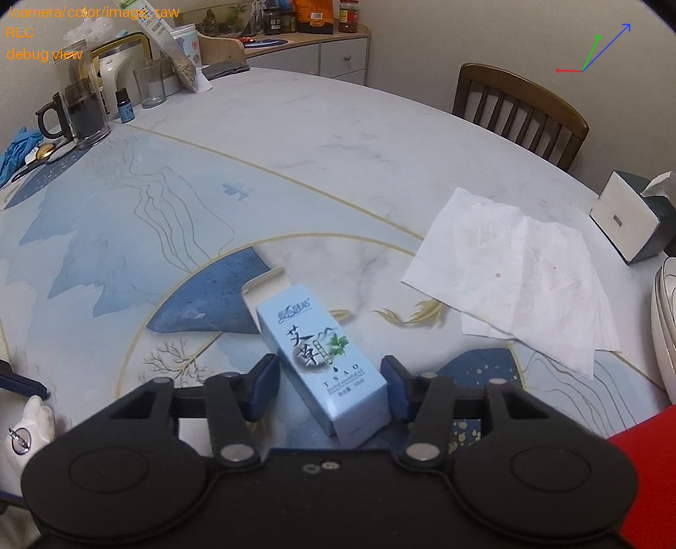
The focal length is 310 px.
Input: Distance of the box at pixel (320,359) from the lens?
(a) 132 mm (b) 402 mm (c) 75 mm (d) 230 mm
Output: a
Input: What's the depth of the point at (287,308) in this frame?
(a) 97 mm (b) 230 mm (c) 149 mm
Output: c
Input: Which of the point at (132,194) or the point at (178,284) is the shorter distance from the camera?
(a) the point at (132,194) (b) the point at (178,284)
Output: b
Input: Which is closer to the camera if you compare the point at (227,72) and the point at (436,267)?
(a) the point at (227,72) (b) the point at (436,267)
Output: b
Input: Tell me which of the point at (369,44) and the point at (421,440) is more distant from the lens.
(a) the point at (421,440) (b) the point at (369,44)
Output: b
